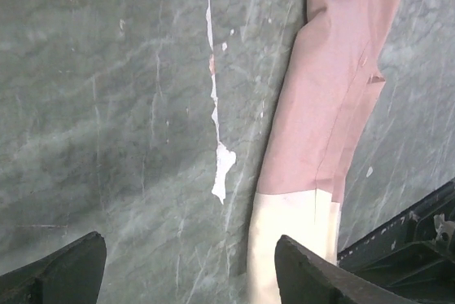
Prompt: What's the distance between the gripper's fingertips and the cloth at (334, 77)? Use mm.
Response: Around 154 millimeters

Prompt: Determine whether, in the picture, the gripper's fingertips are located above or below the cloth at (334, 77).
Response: Below

